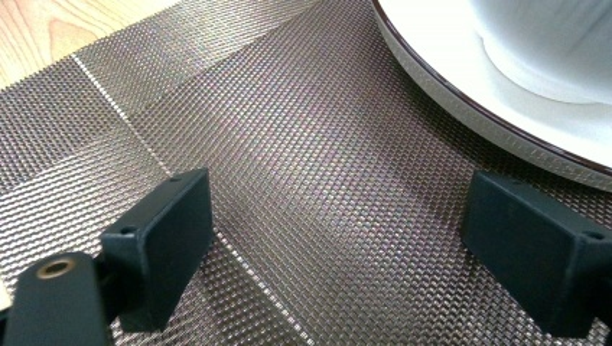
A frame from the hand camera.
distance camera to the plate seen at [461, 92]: 0.087 m
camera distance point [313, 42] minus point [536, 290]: 0.078 m
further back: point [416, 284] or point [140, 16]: point [140, 16]
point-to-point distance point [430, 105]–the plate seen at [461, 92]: 0.042 m
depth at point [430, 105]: 0.128 m
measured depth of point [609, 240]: 0.057 m
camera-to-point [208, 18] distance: 0.151 m
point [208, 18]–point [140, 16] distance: 0.034 m
